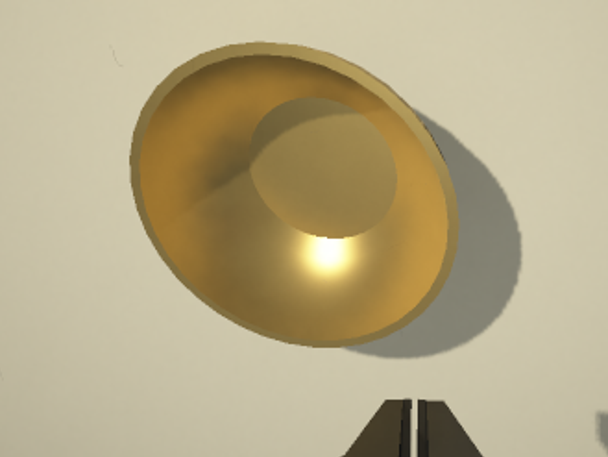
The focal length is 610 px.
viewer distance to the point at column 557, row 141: 17.1 centimeters
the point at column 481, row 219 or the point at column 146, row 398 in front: the point at column 481, row 219
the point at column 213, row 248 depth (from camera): 20.7 centimeters
